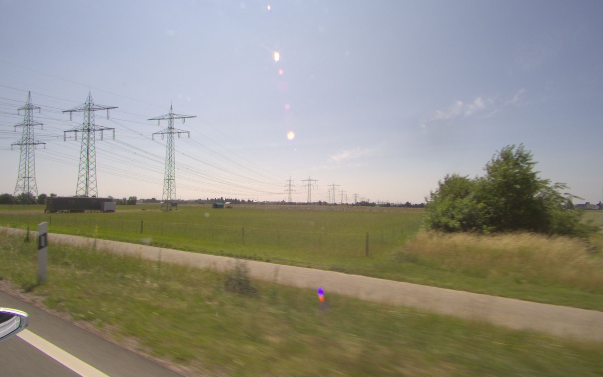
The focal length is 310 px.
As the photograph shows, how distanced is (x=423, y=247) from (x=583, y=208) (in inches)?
378

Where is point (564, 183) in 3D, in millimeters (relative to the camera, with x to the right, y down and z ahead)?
(21222, -833, 24875)

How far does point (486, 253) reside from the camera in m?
14.3

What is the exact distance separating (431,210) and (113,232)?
25.1 metres

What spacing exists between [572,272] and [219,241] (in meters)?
16.7

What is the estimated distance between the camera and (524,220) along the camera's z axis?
1974 cm

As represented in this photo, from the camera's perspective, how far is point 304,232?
25.5 m

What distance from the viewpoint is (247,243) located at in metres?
18.3

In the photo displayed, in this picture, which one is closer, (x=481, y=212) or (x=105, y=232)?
(x=481, y=212)

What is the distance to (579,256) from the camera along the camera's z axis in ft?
41.5

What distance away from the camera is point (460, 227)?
18.5 m

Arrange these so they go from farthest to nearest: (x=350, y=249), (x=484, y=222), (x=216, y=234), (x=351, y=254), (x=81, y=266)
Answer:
(x=216, y=234) → (x=484, y=222) → (x=350, y=249) → (x=351, y=254) → (x=81, y=266)

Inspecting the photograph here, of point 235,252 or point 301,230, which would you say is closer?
point 235,252

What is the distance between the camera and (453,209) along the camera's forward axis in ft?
67.1

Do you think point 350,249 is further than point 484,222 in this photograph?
No

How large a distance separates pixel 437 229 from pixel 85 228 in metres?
28.9

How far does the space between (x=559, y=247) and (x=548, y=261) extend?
314cm

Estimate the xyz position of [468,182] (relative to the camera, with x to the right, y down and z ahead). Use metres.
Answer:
(12.99, -0.91, 24.04)

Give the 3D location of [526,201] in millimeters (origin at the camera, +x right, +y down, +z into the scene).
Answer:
(15009, 465, 20560)

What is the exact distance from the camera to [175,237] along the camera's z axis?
21.1 m

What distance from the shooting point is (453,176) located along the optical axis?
88.6 feet

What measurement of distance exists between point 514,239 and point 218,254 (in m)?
15.2

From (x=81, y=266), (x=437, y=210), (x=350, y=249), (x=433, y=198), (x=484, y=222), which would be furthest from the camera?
(x=433, y=198)
